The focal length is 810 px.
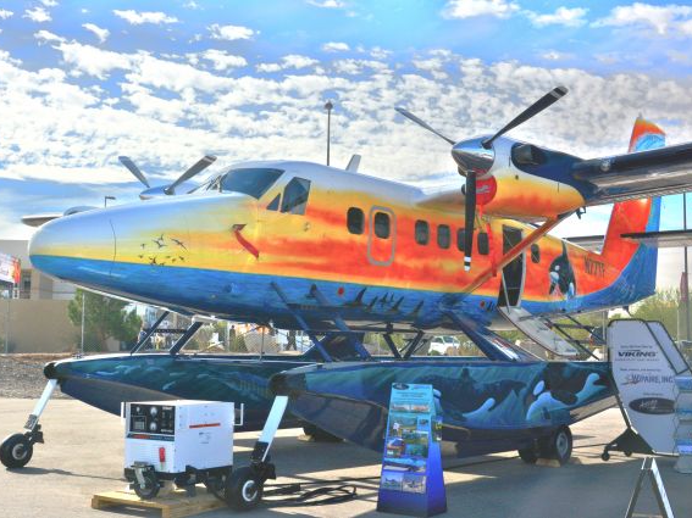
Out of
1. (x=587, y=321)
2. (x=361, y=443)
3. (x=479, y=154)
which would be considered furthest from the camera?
(x=587, y=321)

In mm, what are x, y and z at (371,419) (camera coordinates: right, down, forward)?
(296, 1857, 9318)

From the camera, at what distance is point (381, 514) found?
315 inches

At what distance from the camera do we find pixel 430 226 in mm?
12299

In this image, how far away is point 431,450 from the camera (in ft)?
26.7

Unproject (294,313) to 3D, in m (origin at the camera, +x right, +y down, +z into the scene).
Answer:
(-0.68, 0.73, 10.80)

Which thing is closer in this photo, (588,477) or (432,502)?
(432,502)

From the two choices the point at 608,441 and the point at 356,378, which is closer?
the point at 356,378

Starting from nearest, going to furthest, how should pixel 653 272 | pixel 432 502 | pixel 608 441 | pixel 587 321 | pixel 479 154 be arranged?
pixel 432 502 < pixel 479 154 < pixel 608 441 < pixel 653 272 < pixel 587 321

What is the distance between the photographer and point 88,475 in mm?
10029

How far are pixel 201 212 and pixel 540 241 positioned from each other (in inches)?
276

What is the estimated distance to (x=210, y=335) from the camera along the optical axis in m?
42.7

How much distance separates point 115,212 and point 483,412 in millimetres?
5248

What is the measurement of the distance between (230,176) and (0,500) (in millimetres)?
4775

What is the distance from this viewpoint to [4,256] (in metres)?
48.8

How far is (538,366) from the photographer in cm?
1171

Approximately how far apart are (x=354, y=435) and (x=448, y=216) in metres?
4.62

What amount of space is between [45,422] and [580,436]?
1053cm

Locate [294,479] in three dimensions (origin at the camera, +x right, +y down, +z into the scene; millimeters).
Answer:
(-645, 2782, 10188)

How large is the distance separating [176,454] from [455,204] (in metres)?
6.32

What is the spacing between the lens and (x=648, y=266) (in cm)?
1791

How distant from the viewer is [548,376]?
11.8 meters

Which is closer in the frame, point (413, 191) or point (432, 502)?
point (432, 502)
